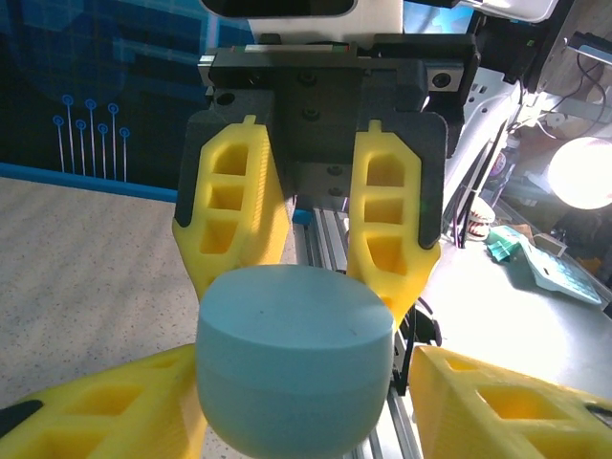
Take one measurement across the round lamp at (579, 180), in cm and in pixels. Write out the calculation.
Physical size ≈ 12.8 cm
Endpoints: (579, 139), (579, 207)
Apparent size = 207 − 139 = 68 px
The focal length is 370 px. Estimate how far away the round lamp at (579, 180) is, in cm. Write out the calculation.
Depth = focal length × physical size / apparent size = 370 × 12.8 / 68 = 69.6 cm
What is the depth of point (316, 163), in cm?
15.4
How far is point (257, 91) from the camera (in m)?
0.12
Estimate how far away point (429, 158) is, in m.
0.10
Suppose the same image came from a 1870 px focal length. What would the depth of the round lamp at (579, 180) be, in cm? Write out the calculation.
Depth = focal length × physical size / apparent size = 1870 × 12.8 / 68 = 352.0 cm
